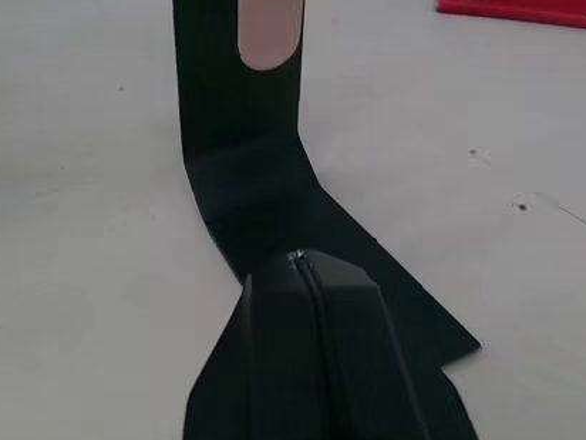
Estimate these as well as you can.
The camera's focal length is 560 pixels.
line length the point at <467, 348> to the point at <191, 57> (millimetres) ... 128
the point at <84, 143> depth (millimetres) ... 253
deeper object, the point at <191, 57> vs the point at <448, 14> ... point at <448, 14>
